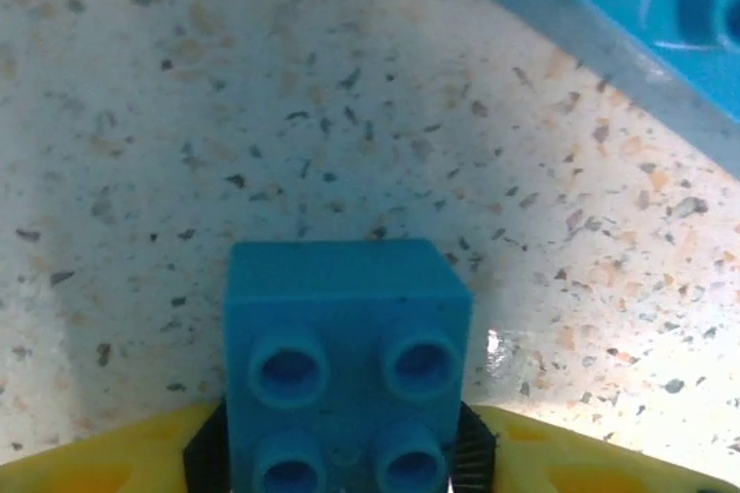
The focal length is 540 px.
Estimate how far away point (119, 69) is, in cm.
7.1
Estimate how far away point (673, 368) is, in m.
0.101
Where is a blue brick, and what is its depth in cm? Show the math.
Position in the image: (348, 332)
Endpoints: (228, 403), (459, 403)
Span in pixels = 459 - 228 = 231 px
Real span: about 3.1 cm
Distance = focal length * real span / span in pixels = 540 * 3.1 / 231 = 7.2 cm
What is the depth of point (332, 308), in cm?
6.6
